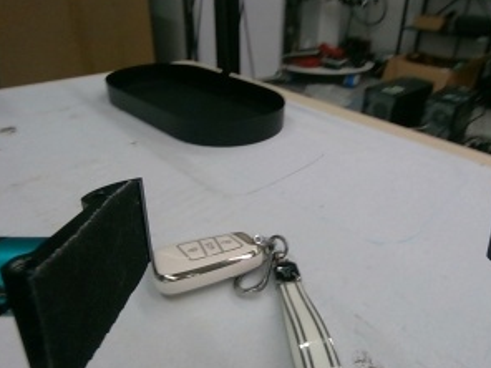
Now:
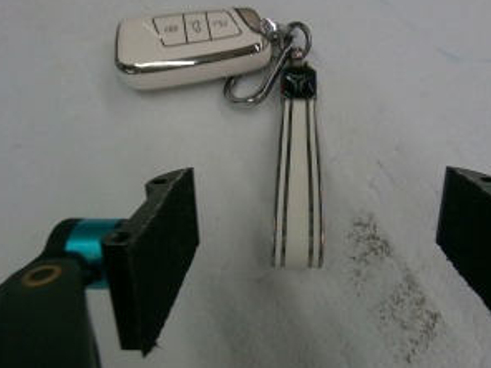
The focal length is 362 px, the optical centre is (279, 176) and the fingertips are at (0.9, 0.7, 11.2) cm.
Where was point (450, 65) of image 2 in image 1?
[378, 248]
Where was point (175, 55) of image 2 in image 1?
[199, 264]
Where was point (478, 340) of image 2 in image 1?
out of view
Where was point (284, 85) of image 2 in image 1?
[276, 275]
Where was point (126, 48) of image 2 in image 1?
[162, 265]
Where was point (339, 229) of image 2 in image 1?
[345, 367]
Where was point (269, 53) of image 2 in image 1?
[262, 257]
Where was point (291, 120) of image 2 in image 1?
[289, 295]
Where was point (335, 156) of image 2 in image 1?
[325, 316]
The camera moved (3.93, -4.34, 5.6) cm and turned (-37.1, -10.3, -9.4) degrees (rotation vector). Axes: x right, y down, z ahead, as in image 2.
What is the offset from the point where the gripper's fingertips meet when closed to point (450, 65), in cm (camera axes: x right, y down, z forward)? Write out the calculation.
Same point in image 1: (378, 248)
Lens distortion: small
Without the rotation = (378, 248) rotated by (37.1, 10.3, 9.4) degrees = (471, 23)
Parallax in y = 23 - 65 = -42 px
Pixels from centre = 23 - 176 = -153 px
Depth = (focal length * move down - pixels from centre * move ahead) / parallax = (362 * (-4.34) - (-153) * 5.6) / (-42) = (-1571.08 - (-856.8)) / (-42) = -714.28 / (-42) = 17.0 cm
Right of the camera = (x - centre x) * depth / focal length = (450 - 279) * 17.0 / 362 = 8.0 cm
Down from the camera = (y - centre y) * depth / focal length = (65 - 176) * 17.0 / 362 = -5.2 cm
From the fingertips = (right, down, depth) - fingertips = (8.0, -5.2, 17.0) - (0.9, 0.7, 11.2) = (7.1, -5.9, 5.8) cm
Is that point where the fingertips would close? no
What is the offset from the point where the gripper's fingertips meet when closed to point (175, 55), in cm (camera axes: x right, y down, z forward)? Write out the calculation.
Same point in image 1: (199, 264)
Lens distortion: small
Without the rotation = (199, 264) rotated by (37.1, 10.3, 9.4) degrees = (271, 10)
Parallax in x = 271 - 175 = 96 px
Pixels from centre = 271 - 279 = -8 px
Depth = (focal length * move right - pixels from centre * move ahead) / parallax = (362 * 3.93 - (-8) * 5.6) / 96 = (1422.66 - (-44.8)) / 96 = 1467.46 / 96 = 15.3 cm
Right of the camera = (x - centre x) * depth / focal length = (175 - 279) * 15.3 / 362 = -4.4 cm
Down from the camera = (y - centre y) * depth / focal length = (55 - 176) * 15.3 / 362 = -5.1 cm
From the fingertips = (right, down, depth) - fingertips = (-4.4, -5.1, 15.3) - (0.9, 0.7, 11.2) = (-5.3, -5.8, 4.1) cm
Is that point where the fingertips would close? no
